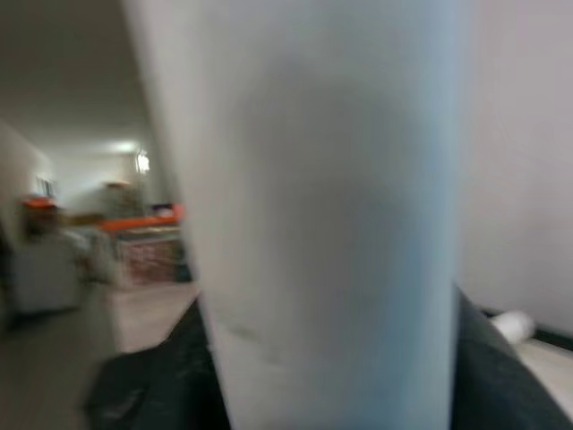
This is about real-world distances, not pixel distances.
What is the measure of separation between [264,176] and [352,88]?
0.02 m

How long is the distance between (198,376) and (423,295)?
0.04m

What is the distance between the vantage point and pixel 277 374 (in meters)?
0.06

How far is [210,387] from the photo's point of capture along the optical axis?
0.224 ft

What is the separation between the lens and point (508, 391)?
0.06m

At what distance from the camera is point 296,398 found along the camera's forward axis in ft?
0.21

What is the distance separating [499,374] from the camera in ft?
0.21

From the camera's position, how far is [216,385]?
0.07 m

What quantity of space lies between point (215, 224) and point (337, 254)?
2.1cm

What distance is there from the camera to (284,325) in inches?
2.40

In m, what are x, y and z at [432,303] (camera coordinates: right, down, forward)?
(0.026, 0.015, 0.064)

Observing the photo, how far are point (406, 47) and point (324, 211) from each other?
0.03 meters

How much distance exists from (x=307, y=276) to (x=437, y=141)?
29 millimetres

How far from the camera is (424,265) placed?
0.06 meters

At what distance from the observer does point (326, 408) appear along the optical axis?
0.06 m

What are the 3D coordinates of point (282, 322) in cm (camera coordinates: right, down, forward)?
(-0.1, 1.8, 6.1)

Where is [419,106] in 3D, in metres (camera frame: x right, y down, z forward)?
(0.020, -0.016, 0.054)

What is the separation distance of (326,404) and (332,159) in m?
0.04
